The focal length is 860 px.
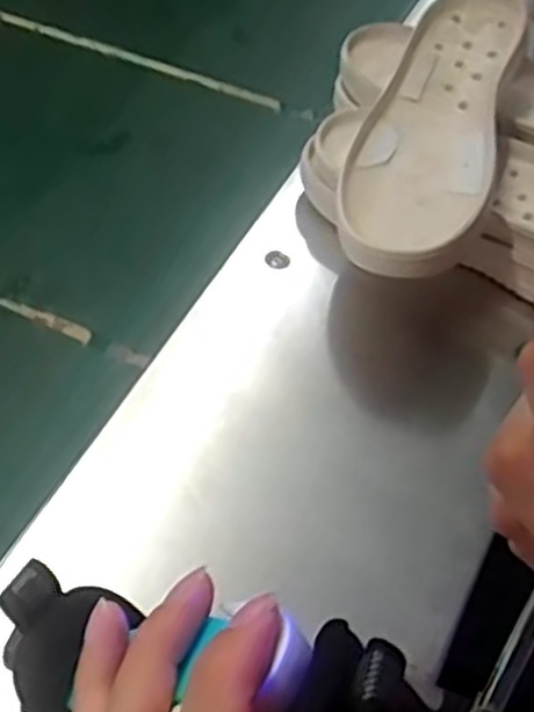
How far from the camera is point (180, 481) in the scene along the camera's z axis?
19.85 inches

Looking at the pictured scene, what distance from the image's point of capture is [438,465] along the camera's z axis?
1.723 ft

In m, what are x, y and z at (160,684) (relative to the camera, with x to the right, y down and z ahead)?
(-0.023, 0.073, 0.183)

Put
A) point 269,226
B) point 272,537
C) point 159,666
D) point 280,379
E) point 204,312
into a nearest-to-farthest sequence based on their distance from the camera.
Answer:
point 159,666 → point 272,537 → point 280,379 → point 204,312 → point 269,226

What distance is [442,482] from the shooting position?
514mm

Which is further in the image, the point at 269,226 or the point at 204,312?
the point at 269,226

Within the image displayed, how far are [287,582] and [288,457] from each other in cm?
8.1

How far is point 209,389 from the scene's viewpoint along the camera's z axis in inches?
21.61

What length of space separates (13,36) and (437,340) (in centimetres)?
48.8

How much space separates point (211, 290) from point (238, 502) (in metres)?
0.190

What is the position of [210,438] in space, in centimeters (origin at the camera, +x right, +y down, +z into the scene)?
(-3.5, 5.2, 52.4)

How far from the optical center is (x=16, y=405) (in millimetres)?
565

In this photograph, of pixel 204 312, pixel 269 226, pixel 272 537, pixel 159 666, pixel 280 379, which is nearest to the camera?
pixel 159 666

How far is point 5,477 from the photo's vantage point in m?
0.538

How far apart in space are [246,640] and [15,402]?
433mm

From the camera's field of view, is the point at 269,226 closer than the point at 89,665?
No

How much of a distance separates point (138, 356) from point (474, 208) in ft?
0.778

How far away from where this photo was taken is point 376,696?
0.157 meters

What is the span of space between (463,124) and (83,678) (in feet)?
1.644

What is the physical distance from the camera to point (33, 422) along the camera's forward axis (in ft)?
1.835

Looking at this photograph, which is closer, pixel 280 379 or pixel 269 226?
pixel 280 379

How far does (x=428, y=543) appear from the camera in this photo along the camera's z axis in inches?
19.05

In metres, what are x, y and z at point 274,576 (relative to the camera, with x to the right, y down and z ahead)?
(0.004, 0.123, 0.470)
